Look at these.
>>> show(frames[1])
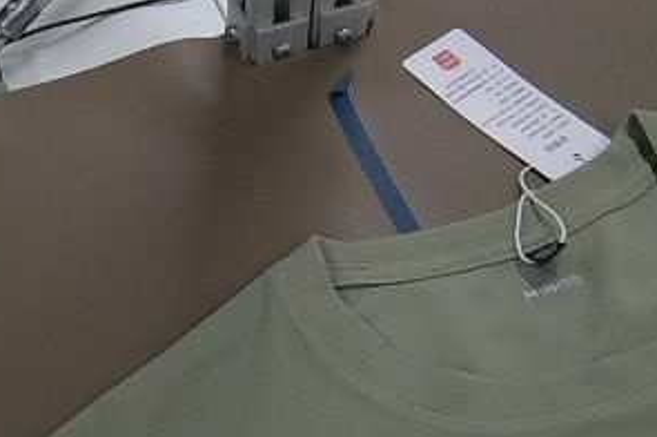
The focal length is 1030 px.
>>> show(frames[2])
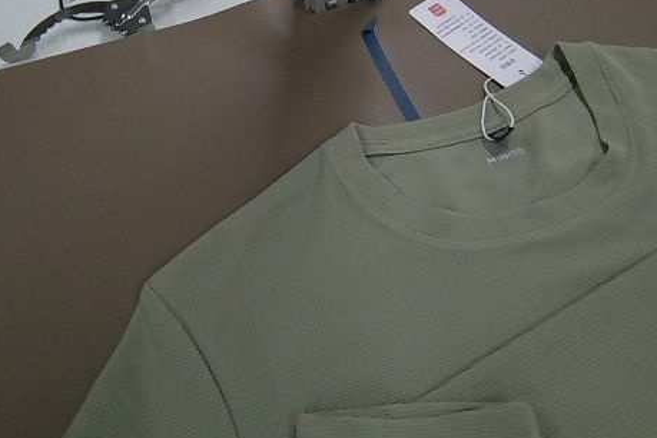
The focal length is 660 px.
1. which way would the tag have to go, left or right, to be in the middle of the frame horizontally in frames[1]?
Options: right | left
left
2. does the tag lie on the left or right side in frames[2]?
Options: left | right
right
